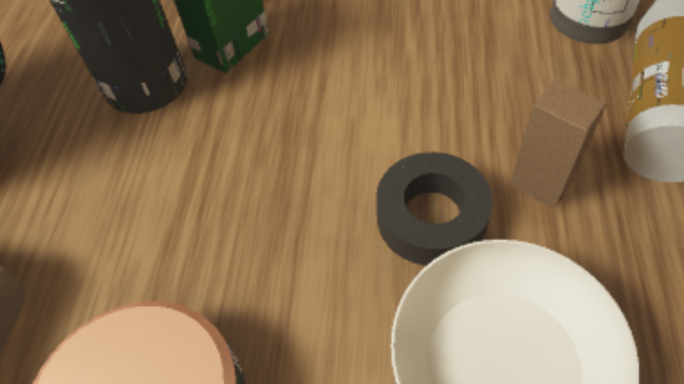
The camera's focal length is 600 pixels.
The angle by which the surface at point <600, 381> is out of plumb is 51 deg.
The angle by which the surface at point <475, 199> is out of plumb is 90 deg.
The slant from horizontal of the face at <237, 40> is 90 deg.
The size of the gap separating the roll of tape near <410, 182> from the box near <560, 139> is 0.019 m.
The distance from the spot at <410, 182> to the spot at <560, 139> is 0.081 m.
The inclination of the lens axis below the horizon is 56 deg.
